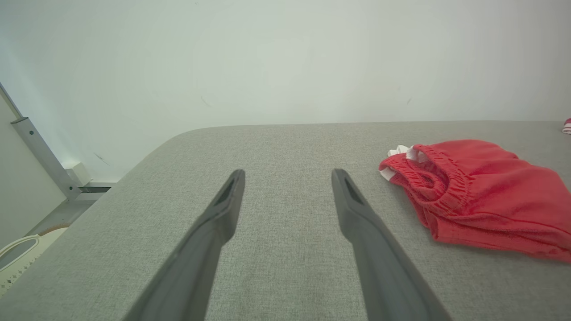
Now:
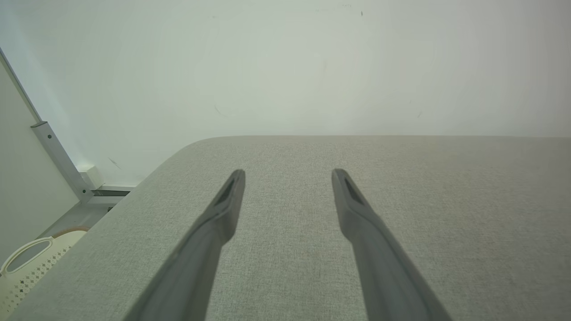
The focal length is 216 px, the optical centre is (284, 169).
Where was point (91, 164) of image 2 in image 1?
[77, 160]
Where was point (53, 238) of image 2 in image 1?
[40, 236]
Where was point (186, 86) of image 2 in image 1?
[170, 76]
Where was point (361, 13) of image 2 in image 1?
out of view
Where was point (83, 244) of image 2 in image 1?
[64, 238]
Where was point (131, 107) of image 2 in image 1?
[115, 100]
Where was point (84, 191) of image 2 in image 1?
[70, 187]
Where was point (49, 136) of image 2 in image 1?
[31, 132]
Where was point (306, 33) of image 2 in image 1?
[292, 19]
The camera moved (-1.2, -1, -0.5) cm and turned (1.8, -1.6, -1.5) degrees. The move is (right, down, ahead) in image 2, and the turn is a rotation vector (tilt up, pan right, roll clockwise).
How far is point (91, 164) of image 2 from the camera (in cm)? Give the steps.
In image 1: (77, 160)
Lens distortion: too large to triangulate
Estimated depth ≈ 85.6 cm
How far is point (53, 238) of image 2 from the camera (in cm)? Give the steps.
In image 1: (40, 236)
Lens distortion: too large to triangulate
Estimated depth ≈ 57.5 cm
